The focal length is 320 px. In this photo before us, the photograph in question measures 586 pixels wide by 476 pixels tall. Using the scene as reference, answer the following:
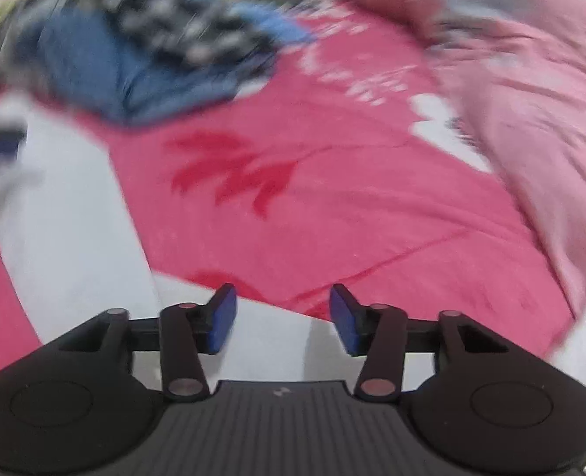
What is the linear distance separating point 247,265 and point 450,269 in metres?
0.15

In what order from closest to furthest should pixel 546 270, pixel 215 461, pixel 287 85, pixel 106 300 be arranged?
1. pixel 215 461
2. pixel 106 300
3. pixel 546 270
4. pixel 287 85

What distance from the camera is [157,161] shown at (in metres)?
0.27

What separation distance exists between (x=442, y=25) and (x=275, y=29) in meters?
0.30

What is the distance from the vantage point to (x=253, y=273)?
21.3 centimetres

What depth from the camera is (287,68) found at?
396 mm

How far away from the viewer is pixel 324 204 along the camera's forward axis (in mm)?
257

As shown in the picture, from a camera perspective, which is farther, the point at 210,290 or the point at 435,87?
the point at 435,87

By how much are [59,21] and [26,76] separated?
0.264ft

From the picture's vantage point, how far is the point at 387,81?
0.41 m

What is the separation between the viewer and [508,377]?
54 mm

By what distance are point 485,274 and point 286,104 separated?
0.27 m

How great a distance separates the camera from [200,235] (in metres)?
0.23

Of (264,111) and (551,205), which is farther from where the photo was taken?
(264,111)

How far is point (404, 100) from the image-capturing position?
0.38 meters

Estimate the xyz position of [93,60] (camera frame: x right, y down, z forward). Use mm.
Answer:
(-242, -211, 295)

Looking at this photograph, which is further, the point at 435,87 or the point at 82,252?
the point at 435,87

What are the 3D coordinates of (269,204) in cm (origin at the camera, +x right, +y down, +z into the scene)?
(-1.8, -2.6, 25.1)

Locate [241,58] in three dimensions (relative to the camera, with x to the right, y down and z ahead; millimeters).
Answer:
(-59, -205, 330)

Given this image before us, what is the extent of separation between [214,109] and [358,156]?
162 mm

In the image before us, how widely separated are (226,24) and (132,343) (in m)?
0.40

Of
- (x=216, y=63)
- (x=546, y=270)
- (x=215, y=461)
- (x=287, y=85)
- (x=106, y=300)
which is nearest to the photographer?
(x=215, y=461)

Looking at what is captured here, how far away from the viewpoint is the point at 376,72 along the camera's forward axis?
427 millimetres
